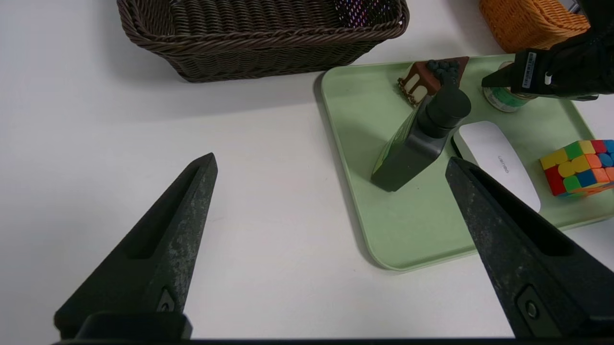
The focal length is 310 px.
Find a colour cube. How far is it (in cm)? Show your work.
Location: (578, 166)
Edge pixels: (576, 141), (578, 196)
Size in the image = √((578 − 576)² + (196 − 141)²) = 55 px
True size ≈ 7.0 cm
Depth = focal length × true size / size in the image = 310 × 7.0 / 55 = 39.5 cm
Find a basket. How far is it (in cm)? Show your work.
Location: (224, 40)
Edge pixels: (131, 41), (382, 41)
Size in the image = 382 − 131 = 251 px
True size ≈ 25.4 cm
Depth = focal length × true size / size in the image = 310 × 25.4 / 251 = 31.4 cm
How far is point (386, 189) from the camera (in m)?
0.361
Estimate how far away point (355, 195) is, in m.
0.346
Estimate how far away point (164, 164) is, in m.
0.338
